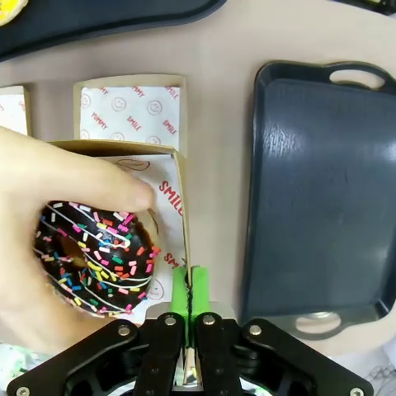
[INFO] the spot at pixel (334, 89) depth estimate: 34 cm
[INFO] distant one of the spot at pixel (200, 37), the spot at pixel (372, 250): The spot at pixel (372, 250)
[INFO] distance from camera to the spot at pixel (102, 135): 35 cm
